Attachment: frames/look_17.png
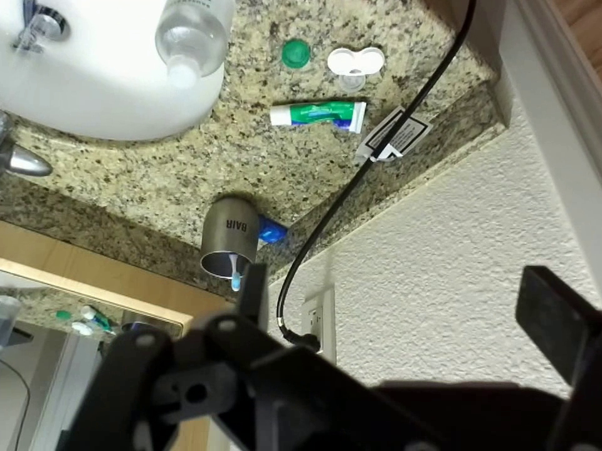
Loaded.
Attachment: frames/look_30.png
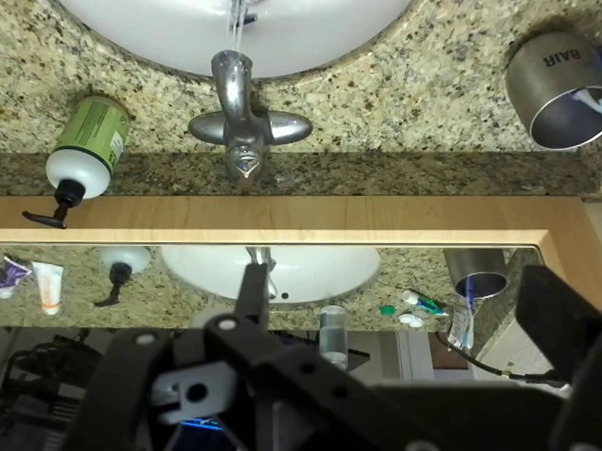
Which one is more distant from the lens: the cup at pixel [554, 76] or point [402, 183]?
Point [402, 183]
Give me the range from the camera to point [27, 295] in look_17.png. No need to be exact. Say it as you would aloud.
One hundred two centimetres
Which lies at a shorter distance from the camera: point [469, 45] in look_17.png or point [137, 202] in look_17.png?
Point [469, 45] in look_17.png
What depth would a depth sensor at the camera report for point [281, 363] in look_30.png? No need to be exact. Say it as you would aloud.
Nine centimetres
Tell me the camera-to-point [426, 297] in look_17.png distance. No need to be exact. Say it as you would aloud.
Fifty-one centimetres
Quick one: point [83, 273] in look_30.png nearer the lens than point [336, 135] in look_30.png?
No
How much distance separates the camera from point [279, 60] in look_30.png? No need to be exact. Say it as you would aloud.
Fifty-three centimetres
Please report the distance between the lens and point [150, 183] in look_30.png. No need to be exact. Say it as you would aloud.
Sixty-one centimetres
